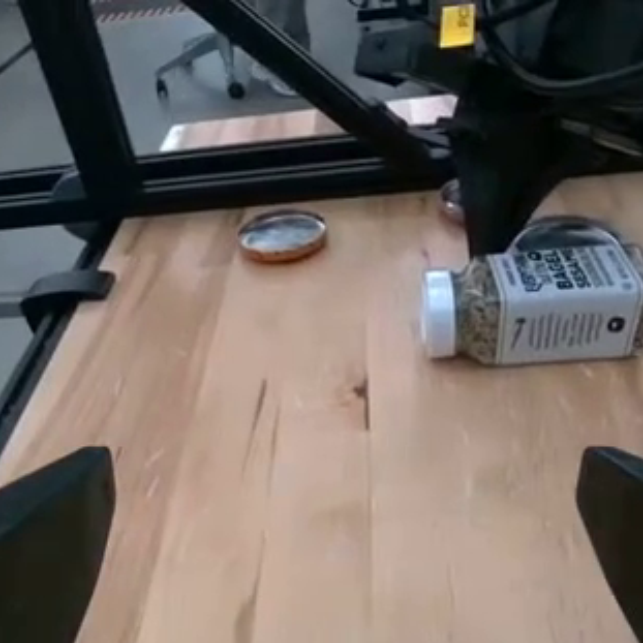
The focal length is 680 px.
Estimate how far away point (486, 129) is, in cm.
33.1
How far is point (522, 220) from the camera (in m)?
0.350
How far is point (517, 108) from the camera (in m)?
0.324
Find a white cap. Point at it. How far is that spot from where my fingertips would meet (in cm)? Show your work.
Where the fingertips would meet: pixel (352, 483), depth: about 10.9 cm
White cap: pixel (441, 296), depth: about 32.7 cm
Ahead = object depth - fingertip depth = 32.7 - 10.9 = 21.8 cm
Right of the fingertips: about 6.4 cm
Down from the fingertips: about -5.3 cm
Straight-line distance = sqrt(ahead^2 + right^2 + down^2) = sqrt(21.8^2 + 6.4^2 + (-5.3)^2) = 23.3 cm
